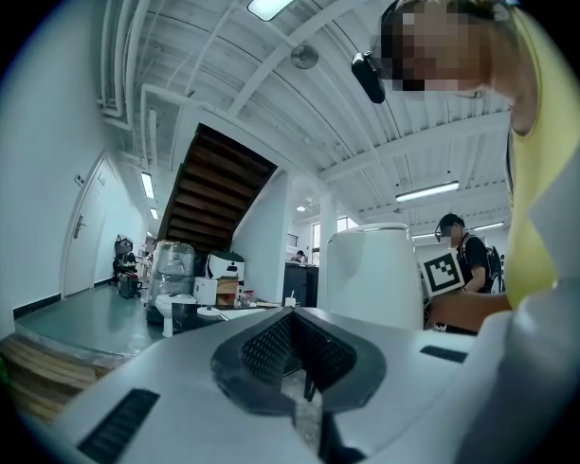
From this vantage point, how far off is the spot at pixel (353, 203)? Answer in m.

I'd say 3.30 metres.

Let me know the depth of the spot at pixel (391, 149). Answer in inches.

Somewhere near 62 inches.

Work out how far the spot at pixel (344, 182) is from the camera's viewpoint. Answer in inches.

It's 102 inches away.

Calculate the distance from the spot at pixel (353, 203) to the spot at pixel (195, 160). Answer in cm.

It's about 332 centimetres.

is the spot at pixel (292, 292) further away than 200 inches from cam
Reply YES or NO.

NO.

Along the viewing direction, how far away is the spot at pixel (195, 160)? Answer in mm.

Estimated at 1778 millimetres.

